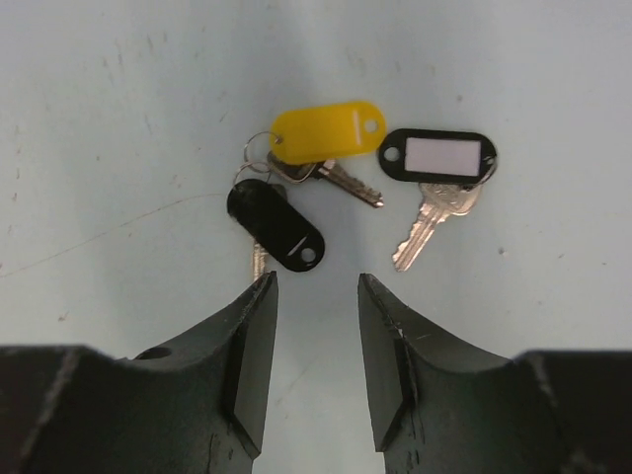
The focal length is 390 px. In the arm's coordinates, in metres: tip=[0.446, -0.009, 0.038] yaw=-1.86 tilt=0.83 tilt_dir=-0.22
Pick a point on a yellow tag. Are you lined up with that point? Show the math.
Yellow tag: pixel (317, 133)
Spot straight below the gripper: (323, 270)
Gap right in the picture ≈ -0.002 m
Gap up in the picture ≈ 0.062 m
Picture right, in the arm's axes = (cos(yaw), sin(yaw)) = (cos(-1.86), sin(-1.86)) = (-0.285, -0.958)
Picture up, in the arm's axes = (-sin(yaw), cos(yaw)) = (0.958, -0.285)
Move = gap right × picture right + gap up × picture up = -0.002 × (-0.285, -0.958) + 0.062 × (0.958, -0.285) = (0.060, -0.016) m
New position = tip + move = (0.446, -0.009) + (0.060, -0.016) = (0.506, -0.025) m
Length of the move = √(0.060² + (-0.016)²) = 0.062 m
Lined up (within 0.02 m)? 0.062 ≥ 0.02, so no
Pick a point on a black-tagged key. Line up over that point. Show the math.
Black-tagged key: pixel (277, 226)
Spot straight below the gripper: (323, 270)
Gap right in the picture ≈ -0.020 m
Gap up in the picture ≈ 0.021 m
Picture right, in the arm's axes = (cos(yaw), sin(yaw)) = (cos(-1.86), sin(-1.86)) = (-0.285, -0.958)
Picture up, in the arm's axes = (-sin(yaw), cos(yaw)) = (0.958, -0.285)
Move = gap right × picture right + gap up × picture up = -0.020 × (-0.285, -0.958) + 0.021 × (0.958, -0.285) = (0.026, 0.013) m
New position = tip + move = (0.446, -0.009) + (0.026, 0.013) = (0.472, 0.004) m
Length of the move = √(0.026² + 0.013²) = 0.029 m
Lined up already (within 0.02 m)? 0.029 ≥ 0.02, so no
